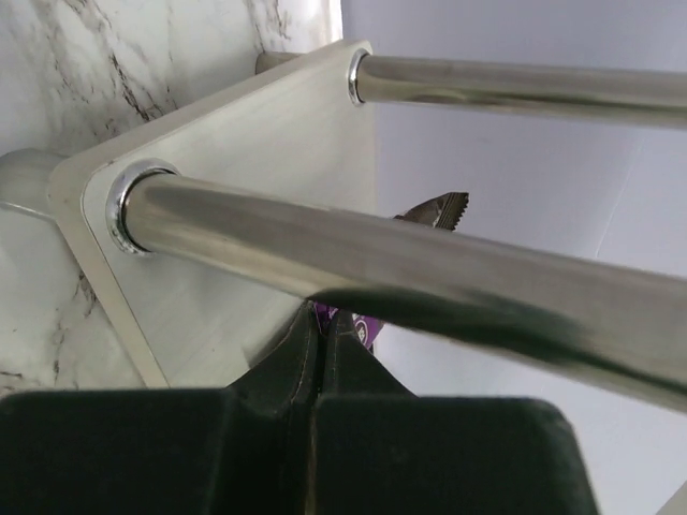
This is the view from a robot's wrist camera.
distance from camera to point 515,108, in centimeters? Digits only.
20.9
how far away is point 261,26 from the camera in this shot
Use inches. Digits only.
9.9
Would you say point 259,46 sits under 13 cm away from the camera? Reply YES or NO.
NO
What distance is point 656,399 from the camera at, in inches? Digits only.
3.0
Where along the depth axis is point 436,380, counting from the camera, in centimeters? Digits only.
59.7
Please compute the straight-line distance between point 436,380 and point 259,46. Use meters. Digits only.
0.490
